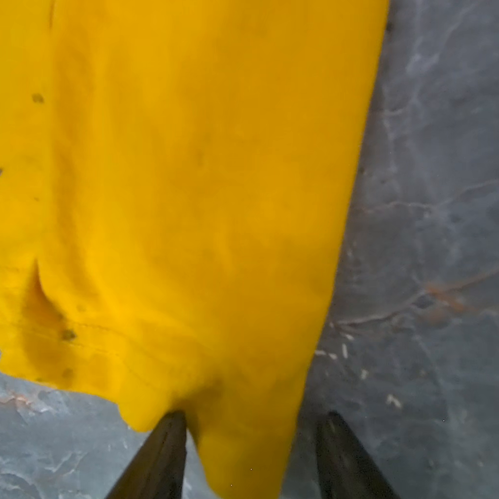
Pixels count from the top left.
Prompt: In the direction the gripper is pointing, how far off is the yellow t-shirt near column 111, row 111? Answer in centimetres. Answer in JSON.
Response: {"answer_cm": 3.5}

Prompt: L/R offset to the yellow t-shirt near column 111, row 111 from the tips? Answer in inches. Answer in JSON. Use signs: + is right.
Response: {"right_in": -1.6}

